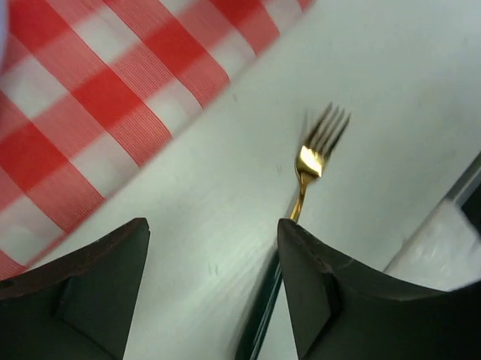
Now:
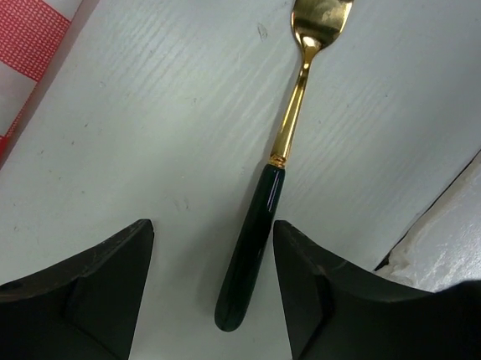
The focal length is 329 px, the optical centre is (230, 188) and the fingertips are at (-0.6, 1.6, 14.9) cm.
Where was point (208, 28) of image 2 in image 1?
[248, 161]
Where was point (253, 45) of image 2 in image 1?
[273, 176]
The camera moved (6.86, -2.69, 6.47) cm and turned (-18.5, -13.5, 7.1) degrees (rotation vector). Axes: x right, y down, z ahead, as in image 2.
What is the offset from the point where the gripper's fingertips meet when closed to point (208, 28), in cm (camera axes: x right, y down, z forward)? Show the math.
Same point in image 1: (248, 161)
Lens distortion: small
Corrected for the turn = (248, 161) rotated by (18.5, 13.5, -7.1) degrees = (323, 35)
Disparity in x = 323 - 208 = 115 px
Pixels from centre = 323 - 230 = 93 px
Depth = (focal length * move right - pixels from centre * move ahead) / disparity = (329 * 6.86 - 93 * 6.47) / 115 = (2256.94 - 601.71) / 115 = 1655.23 / 115 = 14.4 cm
Right of the camera = (x - centre x) * depth / focal length = (208 - 230) * 14.4 / 329 = -1.0 cm
Down from the camera = (y - centre y) * depth / focal length = (28 - 188) * 14.4 / 329 = -7.0 cm
From the fingertips = (right, down, depth) - fingertips = (-1.0, -7.0, 14.4) - (-0.6, 1.6, 14.9) = (-0.4, -8.6, -0.5) cm
If I closed now, would that point be between the fingertips? no
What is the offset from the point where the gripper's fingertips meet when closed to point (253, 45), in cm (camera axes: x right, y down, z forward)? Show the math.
Same point in image 1: (273, 176)
Lens distortion: small
Corrected for the turn = (273, 176) rotated by (18.5, 13.5, -7.1) degrees = (353, 48)
Disparity in x = 353 - 253 = 100 px
Pixels from centre = 353 - 230 = 123 px
Depth = (focal length * move right - pixels from centre * move ahead) / disparity = (329 * 6.86 - 123 * 6.47) / 100 = (2256.94 - 795.81) / 100 = 1461.13 / 100 = 14.6 cm
Right of the camera = (x - centre x) * depth / focal length = (253 - 230) * 14.6 / 329 = 1.0 cm
Down from the camera = (y - centre y) * depth / focal length = (45 - 188) * 14.6 / 329 = -6.3 cm
From the fingertips = (right, down, depth) - fingertips = (1.0, -6.3, 14.6) - (-0.6, 1.6, 14.9) = (1.6, -7.9, -0.3) cm
If I closed now, would that point be between the fingertips? no
